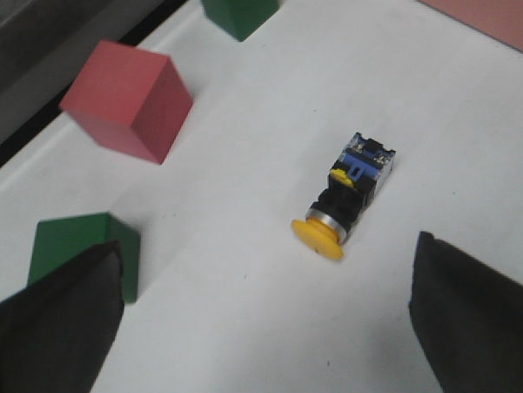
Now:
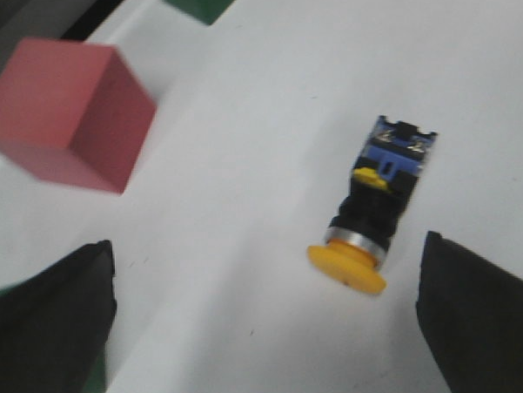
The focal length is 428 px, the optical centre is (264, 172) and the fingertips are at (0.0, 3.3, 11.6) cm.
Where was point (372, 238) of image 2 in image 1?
[337, 220]
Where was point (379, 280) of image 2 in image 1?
[340, 251]
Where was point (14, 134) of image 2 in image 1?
[92, 111]
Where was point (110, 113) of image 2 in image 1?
[160, 105]
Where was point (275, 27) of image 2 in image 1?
[292, 49]
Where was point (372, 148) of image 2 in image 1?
[347, 156]
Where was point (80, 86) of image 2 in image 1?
[142, 83]
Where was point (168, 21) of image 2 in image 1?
[208, 34]
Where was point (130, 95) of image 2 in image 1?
[175, 92]
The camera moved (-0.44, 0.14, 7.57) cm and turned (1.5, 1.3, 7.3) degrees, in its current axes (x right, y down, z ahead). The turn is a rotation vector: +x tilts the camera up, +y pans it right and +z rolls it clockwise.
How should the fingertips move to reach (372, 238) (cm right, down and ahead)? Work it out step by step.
Same point in image 1: (337, 220)
Lens distortion: small
Corrected for the turn = (337, 220) rotated by (-1.5, -1.3, -7.3) degrees = (333, 222)
Disparity in x = 333 - 372 = -39 px
Pixels from centre = 333 - 264 = 69 px
Depth = (focal length * move right - pixels from centre * move ahead) / disparity = (428 * (-0.44) - 69 * 7.57) / (-39) = (-188.32 - 522.33) / (-39) = -710.65 / (-39) = 18.2 cm
Right of the camera = (x - centre x) * depth / focal length = (372 - 264) * 18.2 / 428 = 4.6 cm
Down from the camera = (y - centre y) * depth / focal length = (238 - 172) * 18.2 / 428 = 2.8 cm
Offset = (right, down, depth) - fingertips = (4.6, 2.8, 18.2) - (0.0, 3.3, 11.6) = (4.6, -0.5, 6.6) cm
If I closed now, would that point be between the fingertips? no
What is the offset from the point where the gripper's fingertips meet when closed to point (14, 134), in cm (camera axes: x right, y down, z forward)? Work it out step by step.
Same point in image 1: (92, 111)
Lens distortion: small
Corrected for the turn = (92, 111) rotated by (-1.5, -1.3, -7.3) degrees = (75, 145)
Disparity in x = 75 - 14 = 61 px
Pixels from centre = 75 - 264 = -189 px
Depth = (focal length * move right - pixels from centre * move ahead) / disparity = (428 * (-0.44) - (-189) * 7.57) / 61 = (-188.32 - (-1430.73)) / 61 = 1242.41 / 61 = 20.4 cm
Right of the camera ≈ -11.8 cm
Down from the camera ≈ -1.8 cm
Offset = (right, down, depth) - fingertips = (-11.8, -1.8, 20.4) - (0.0, 3.3, 11.6) = (-11.8, -5.1, 8.8) cm
If I closed now, would that point be between the fingertips? no
